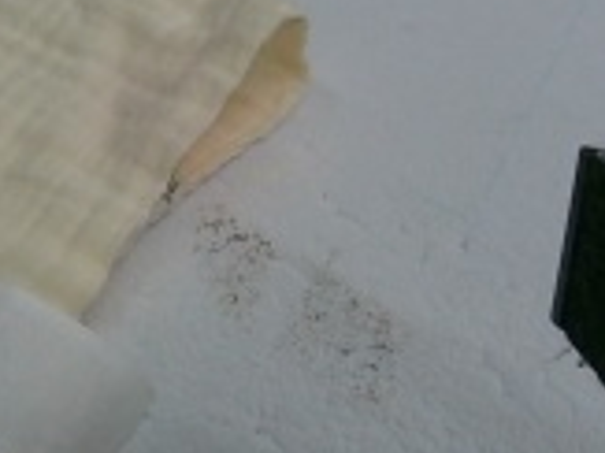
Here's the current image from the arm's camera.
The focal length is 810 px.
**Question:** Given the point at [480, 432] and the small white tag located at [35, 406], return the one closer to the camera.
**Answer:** The small white tag located at [35, 406].

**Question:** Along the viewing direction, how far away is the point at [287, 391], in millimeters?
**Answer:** Around 159 millimeters.

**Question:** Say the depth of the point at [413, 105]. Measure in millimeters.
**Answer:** Around 214 millimeters.

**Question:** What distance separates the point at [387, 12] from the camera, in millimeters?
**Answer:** Around 236 millimeters.

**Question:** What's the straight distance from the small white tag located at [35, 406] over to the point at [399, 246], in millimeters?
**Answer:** Around 87 millimeters.

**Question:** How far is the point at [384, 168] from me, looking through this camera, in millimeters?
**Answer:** Around 199 millimeters.

